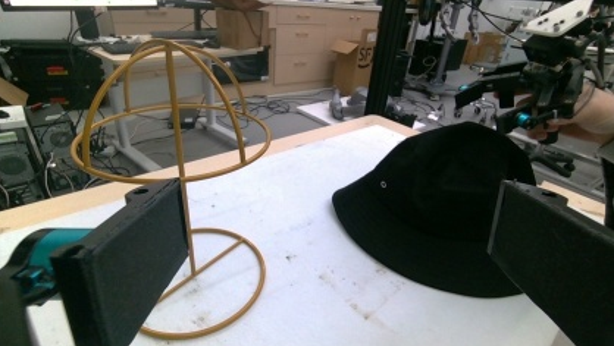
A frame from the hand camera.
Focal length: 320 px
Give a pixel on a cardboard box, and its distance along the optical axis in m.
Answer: (354, 65), 2.95 m
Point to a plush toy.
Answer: not in this picture
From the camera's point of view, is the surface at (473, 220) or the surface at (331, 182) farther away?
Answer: surface at (331, 182)
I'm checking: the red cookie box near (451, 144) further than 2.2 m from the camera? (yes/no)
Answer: not in view
